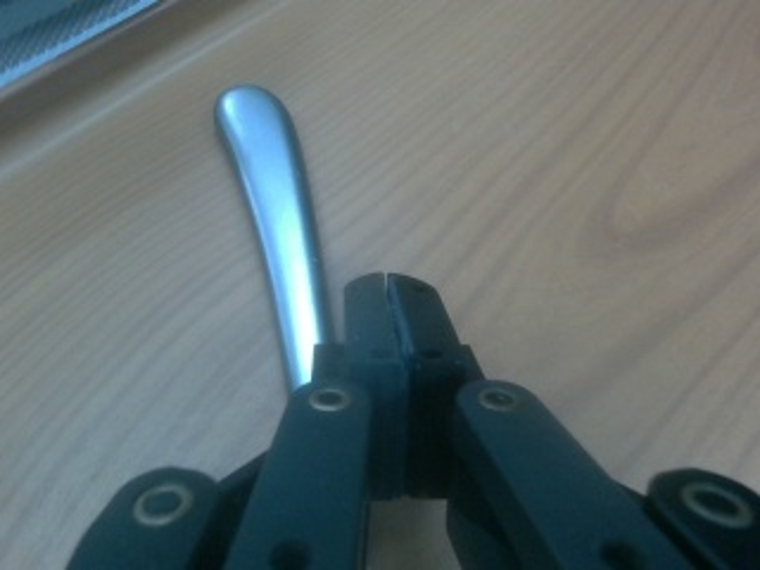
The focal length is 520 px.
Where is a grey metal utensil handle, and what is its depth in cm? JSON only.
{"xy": [252, 117], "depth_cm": 13.2}
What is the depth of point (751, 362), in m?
0.122
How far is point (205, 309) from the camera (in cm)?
11.5
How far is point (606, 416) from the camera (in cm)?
11.4
